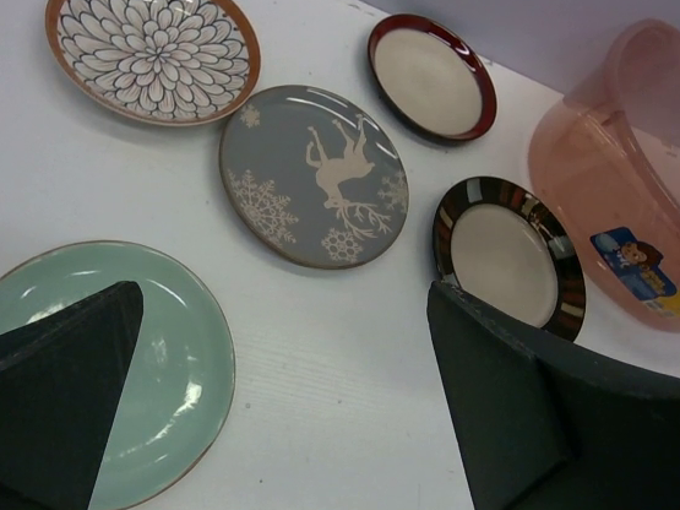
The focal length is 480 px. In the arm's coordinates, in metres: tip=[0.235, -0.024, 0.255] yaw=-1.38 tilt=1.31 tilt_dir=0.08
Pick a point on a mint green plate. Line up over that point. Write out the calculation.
Mint green plate: pixel (178, 394)
Spot straight below the gripper: (172, 383)
Error right in the image ≈ 0.006 m
Error up in the image ≈ -0.008 m
Image right, in the arm's axes = (cos(yaw), sin(yaw)) = (cos(-1.38), sin(-1.38)) = (0.190, -0.982)
Image up, in the arm's axes = (-sin(yaw), cos(yaw)) = (0.982, 0.190)
Move = error right × image right + error up × image up = 0.006 × (0.190, -0.982) + (-0.008) × (0.982, 0.190) = (-0.007, -0.007) m
Goal = tip + move = (0.235, -0.024) + (-0.007, -0.007) = (0.228, -0.031) m
Distance to move = √((-0.007)² + (-0.007)²) = 0.010 m
Already lined up (within 0.02 m)? 0.010 < 0.02, so yes
